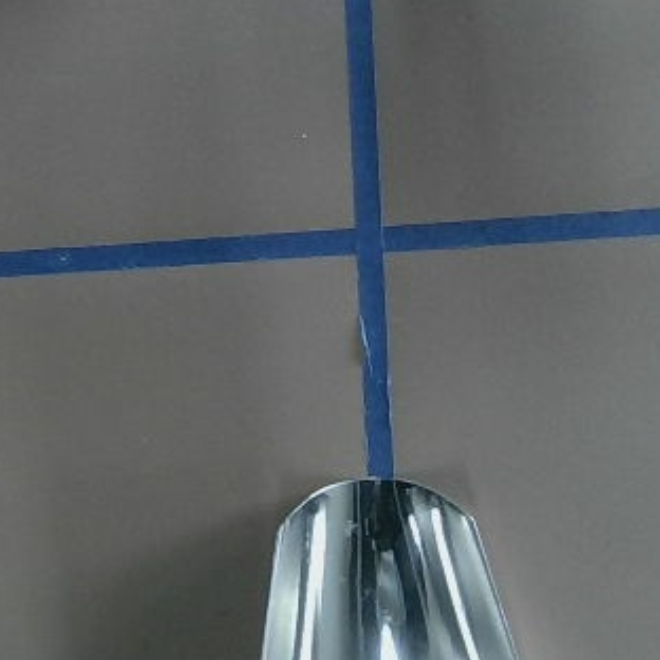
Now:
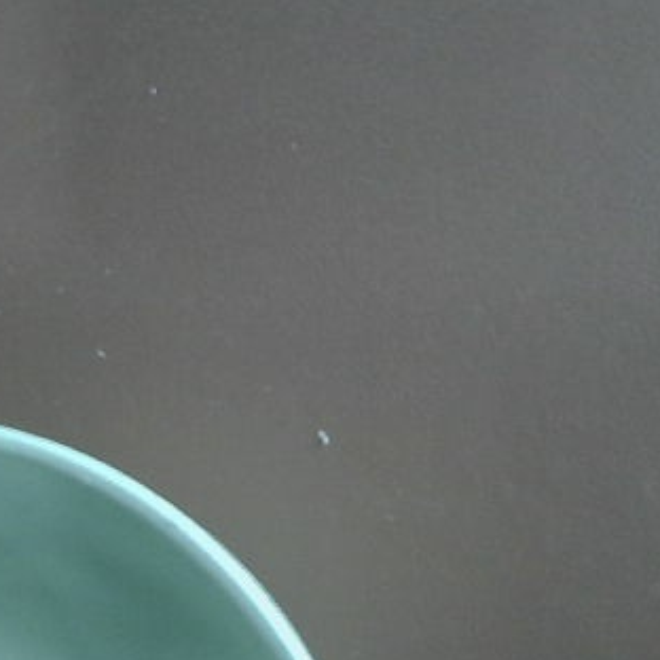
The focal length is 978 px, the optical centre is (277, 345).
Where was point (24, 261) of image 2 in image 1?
out of view
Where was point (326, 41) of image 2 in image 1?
out of view
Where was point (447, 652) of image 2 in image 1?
out of view
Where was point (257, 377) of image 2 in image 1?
out of view
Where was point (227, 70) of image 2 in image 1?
out of view
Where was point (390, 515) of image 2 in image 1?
out of view
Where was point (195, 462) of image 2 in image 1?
out of view
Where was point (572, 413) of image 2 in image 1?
out of view
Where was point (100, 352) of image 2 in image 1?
out of view
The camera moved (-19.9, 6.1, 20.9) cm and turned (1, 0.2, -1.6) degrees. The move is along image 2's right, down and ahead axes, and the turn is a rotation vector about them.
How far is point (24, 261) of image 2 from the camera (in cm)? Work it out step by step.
Match in image 1: out of view, so can't triangulate
Estimated depth ≈ 18.7 cm
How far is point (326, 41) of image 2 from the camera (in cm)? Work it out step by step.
Match in image 1: out of view, so can't triangulate
Estimated depth ≈ 18.3 cm
